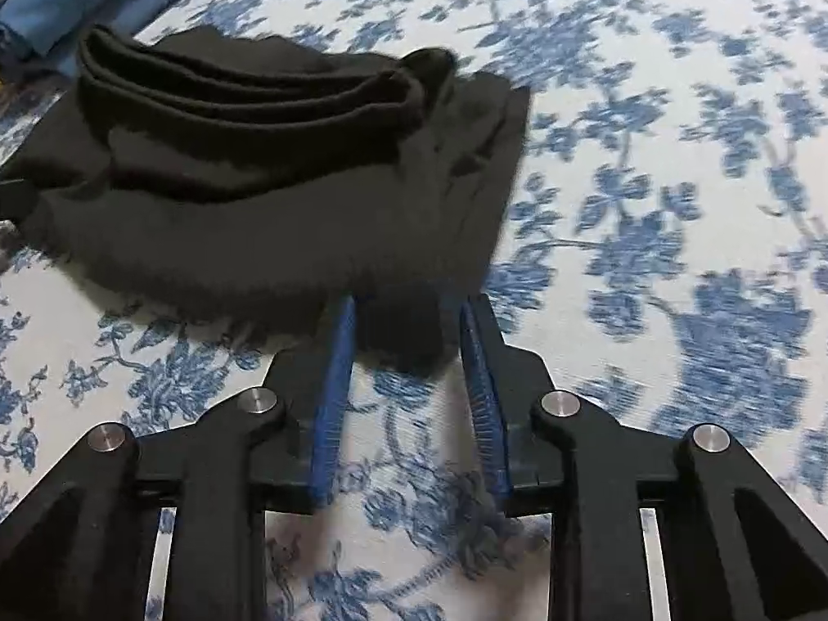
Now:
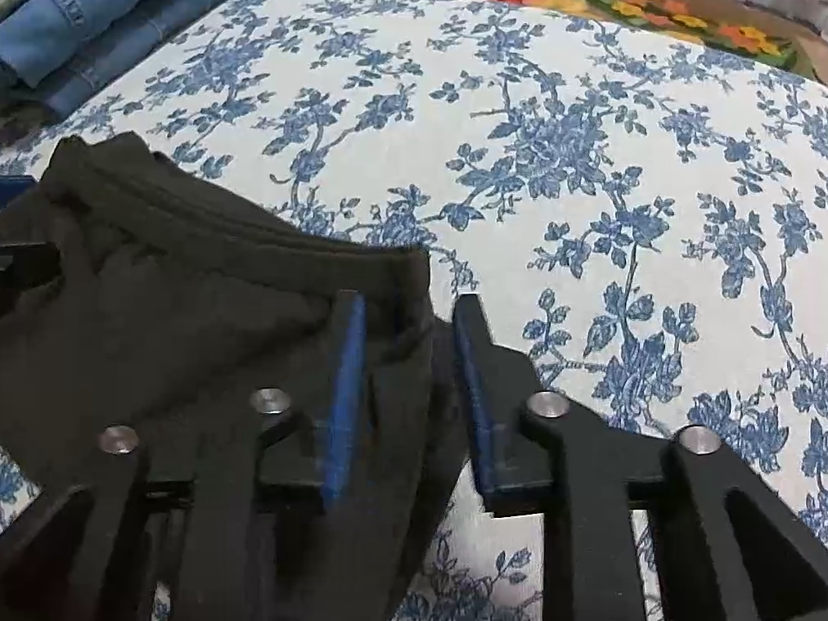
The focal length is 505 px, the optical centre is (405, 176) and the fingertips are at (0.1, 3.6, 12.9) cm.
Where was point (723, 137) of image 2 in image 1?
[718, 36]
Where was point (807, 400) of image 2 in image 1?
out of view
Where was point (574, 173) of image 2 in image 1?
[562, 70]
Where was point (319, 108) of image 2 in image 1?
[313, 39]
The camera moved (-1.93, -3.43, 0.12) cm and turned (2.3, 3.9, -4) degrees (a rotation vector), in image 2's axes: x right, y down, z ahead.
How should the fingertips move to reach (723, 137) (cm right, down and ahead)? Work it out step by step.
Same point in image 1: (718, 36)
Lens distortion: too large to triangulate
Depth ≈ 24.7 cm
Right of the camera ≈ 18.3 cm
Down from the camera ≈ -2.2 cm
Offset = (right, down, depth) − fingertips = (18.3, -2.2, 24.7) − (0.1, 3.6, 12.9) = (18.2, -5.8, 11.8) cm
If I closed now, would that point be between the fingertips? no
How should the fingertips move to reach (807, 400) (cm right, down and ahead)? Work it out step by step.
Same point in image 1: out of view, so can't triangulate
Depth ≈ 13.2 cm
Right of the camera ≈ 15.4 cm
Down from the camera ≈ 8.5 cm
Offset = (right, down, depth) − fingertips = (15.4, 8.5, 13.2) − (0.1, 3.6, 12.9) = (15.3, 4.9, 0.3) cm
If I closed now, would that point be between the fingertips? no
